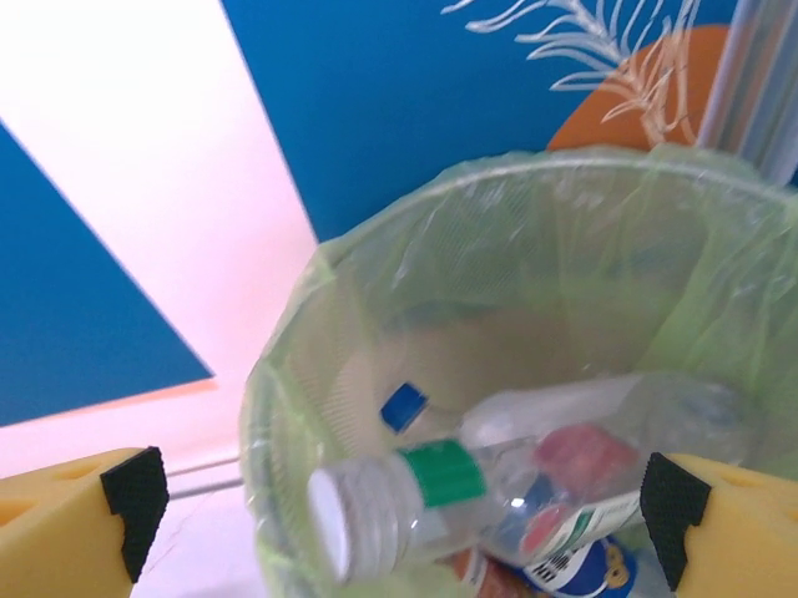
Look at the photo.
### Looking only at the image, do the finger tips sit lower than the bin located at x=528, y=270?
Yes.

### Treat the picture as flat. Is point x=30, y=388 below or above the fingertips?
In the picture, point x=30, y=388 is above the fingertips.

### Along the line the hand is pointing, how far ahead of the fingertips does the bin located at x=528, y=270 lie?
Roughly 8.8 in ahead of the tips.

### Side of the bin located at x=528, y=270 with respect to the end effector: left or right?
Right, no doubt.

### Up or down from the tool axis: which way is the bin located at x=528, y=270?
Go down.

